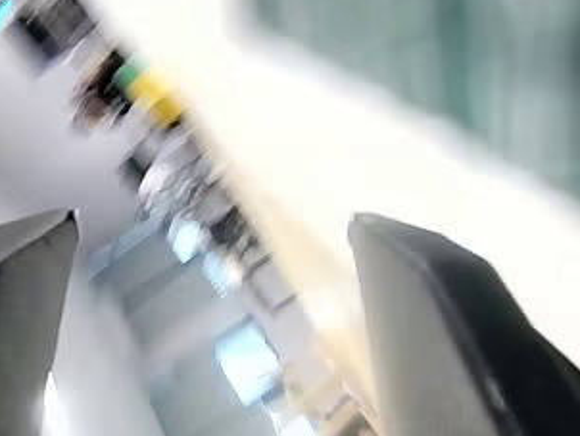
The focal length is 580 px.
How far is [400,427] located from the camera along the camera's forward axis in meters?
0.09

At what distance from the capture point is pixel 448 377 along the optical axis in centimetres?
7.1

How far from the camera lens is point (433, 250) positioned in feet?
0.26

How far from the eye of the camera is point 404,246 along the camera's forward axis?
3.24 inches

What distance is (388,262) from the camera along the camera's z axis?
0.283 ft

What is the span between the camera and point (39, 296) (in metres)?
0.08

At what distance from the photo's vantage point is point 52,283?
0.09 m

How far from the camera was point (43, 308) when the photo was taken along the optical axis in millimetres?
85
